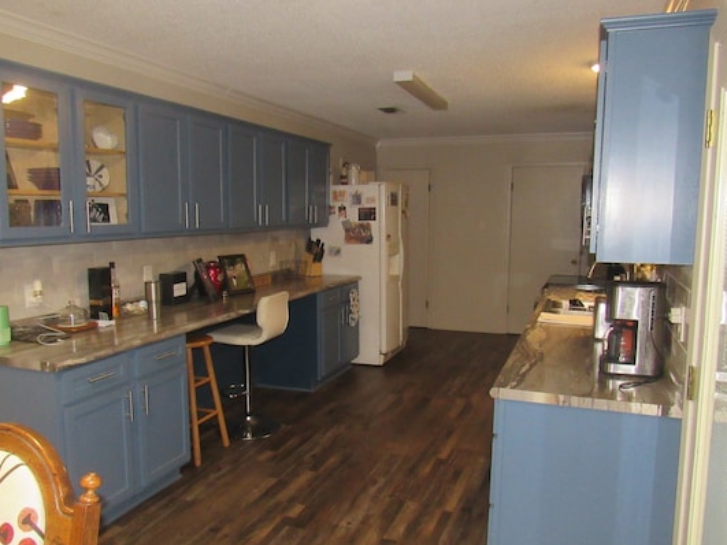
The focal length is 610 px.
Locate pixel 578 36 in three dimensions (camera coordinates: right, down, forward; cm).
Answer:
(112, -123, 328)

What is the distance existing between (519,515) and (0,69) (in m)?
2.81

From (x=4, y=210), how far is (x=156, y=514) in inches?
63.3

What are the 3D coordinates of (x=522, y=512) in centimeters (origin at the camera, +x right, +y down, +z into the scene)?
(59, 89, 226)

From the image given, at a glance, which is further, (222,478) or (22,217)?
(222,478)

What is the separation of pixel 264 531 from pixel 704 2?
9.13 ft

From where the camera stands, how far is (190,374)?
3.61 m

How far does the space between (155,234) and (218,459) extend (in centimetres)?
140

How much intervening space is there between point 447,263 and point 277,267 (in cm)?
282

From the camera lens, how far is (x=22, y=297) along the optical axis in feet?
10.1

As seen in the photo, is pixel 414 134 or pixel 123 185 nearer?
pixel 123 185

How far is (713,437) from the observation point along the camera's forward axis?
1578 millimetres

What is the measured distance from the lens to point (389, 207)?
19.2 ft

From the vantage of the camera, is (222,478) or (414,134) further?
(414,134)

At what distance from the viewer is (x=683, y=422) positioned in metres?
1.97

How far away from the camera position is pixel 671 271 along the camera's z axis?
265 cm

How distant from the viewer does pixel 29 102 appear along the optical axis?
281 cm

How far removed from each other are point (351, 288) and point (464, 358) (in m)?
1.49

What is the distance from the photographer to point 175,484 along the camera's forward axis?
10.9 feet

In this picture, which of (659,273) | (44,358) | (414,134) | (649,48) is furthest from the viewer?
(414,134)

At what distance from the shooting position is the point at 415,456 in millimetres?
3767

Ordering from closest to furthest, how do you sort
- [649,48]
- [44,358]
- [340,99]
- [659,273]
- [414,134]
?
[649,48], [44,358], [659,273], [340,99], [414,134]

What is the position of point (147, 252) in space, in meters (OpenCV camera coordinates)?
(-1.41, -0.13, 3.97)
